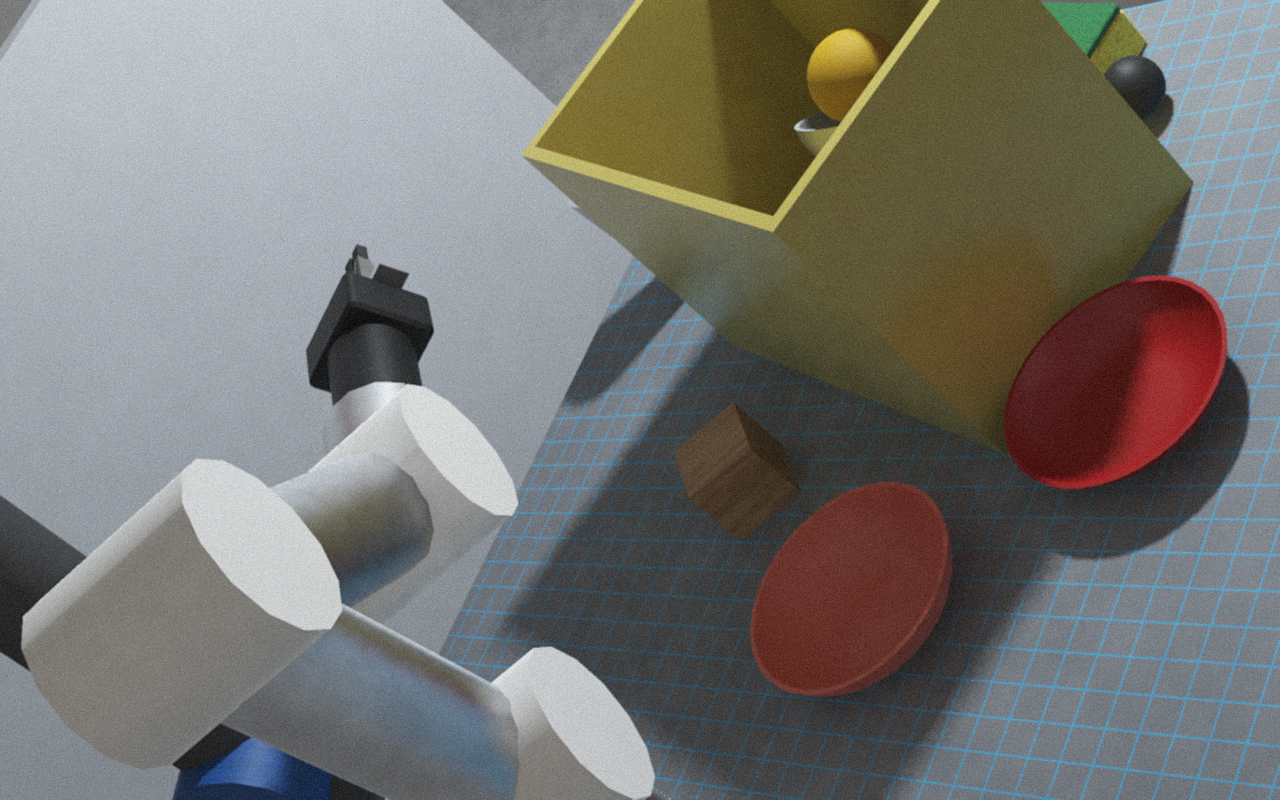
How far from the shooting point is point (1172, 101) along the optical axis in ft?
4.279

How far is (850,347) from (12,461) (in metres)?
0.637

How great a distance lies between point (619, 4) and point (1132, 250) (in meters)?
2.328

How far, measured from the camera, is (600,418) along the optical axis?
1540 millimetres

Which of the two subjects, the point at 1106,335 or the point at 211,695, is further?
the point at 1106,335

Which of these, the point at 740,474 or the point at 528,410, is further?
the point at 528,410

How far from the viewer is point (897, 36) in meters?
1.323

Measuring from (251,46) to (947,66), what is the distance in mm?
696

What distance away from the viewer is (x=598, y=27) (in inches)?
136.87

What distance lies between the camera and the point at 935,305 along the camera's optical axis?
3.853ft

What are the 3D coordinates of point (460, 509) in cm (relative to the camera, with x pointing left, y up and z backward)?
(9.5, -5.8, -111.4)

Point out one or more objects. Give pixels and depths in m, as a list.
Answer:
- bowl (852, 591): 1.241 m

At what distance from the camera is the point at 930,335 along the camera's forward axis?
1.178m

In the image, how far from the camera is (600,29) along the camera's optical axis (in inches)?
136.50

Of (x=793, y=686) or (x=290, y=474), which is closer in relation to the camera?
(x=793, y=686)

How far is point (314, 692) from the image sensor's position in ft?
3.000

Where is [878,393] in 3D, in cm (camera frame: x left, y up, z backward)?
(-14.8, 0.4, -130.5)

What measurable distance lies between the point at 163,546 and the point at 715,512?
1.745ft
